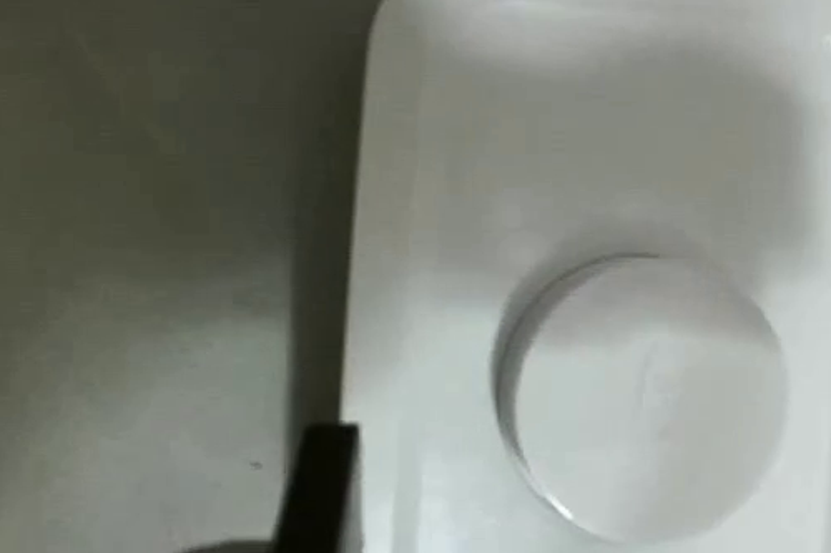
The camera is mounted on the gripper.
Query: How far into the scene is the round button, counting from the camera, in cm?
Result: 21.3 cm
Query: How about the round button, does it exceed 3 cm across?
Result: yes
